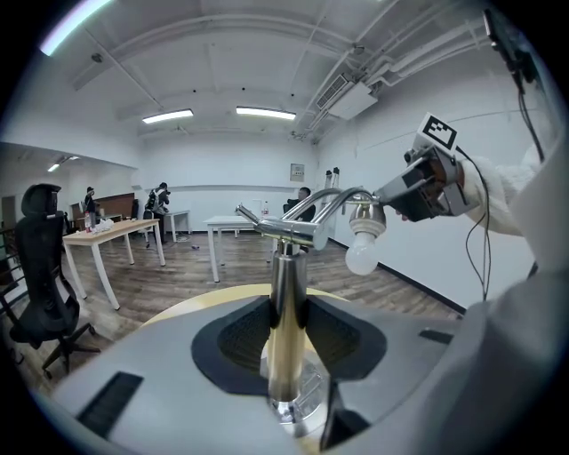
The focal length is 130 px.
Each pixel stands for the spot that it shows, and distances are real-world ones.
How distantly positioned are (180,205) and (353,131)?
16.513 ft

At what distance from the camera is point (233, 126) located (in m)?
3.162

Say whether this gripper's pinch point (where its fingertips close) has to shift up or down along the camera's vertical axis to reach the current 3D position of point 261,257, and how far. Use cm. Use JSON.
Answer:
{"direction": "down", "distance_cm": 46.5}

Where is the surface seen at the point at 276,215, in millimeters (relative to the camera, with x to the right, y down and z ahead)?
(-306, -418, 4217)

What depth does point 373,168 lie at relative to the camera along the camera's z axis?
207.3cm

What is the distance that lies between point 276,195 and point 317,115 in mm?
2465

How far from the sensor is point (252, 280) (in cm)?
163.7

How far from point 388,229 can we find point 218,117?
4646 mm

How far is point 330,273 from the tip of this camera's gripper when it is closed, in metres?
1.982

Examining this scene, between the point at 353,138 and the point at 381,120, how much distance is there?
2.601 feet

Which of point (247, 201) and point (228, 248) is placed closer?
point (228, 248)

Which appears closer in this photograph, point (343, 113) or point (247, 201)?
point (343, 113)

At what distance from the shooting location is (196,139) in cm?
312.1

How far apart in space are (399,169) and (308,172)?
2869 mm

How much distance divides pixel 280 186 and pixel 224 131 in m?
2.406

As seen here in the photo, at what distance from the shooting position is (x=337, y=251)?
9.193 ft

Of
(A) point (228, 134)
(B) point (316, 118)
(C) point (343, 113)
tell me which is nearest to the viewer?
(C) point (343, 113)

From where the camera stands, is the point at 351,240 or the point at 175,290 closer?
the point at 175,290

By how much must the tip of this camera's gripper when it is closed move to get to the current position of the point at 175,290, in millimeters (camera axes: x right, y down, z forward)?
(-1291, 660, 1099)

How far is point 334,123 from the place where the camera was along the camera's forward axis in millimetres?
2867

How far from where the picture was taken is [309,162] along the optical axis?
13.303ft

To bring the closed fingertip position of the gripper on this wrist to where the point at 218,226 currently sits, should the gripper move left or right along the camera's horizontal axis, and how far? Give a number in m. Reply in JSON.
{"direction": "left", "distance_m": 0.753}

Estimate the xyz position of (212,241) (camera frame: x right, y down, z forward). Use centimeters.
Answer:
(-84.0, 14.3, 139.5)

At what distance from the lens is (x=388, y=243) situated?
6.233 ft

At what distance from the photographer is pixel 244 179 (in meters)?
3.744

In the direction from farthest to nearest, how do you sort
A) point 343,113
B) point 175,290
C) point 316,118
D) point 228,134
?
point 228,134
point 316,118
point 343,113
point 175,290

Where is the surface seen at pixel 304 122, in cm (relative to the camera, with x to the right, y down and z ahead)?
(47.5, -283.6, 299.8)
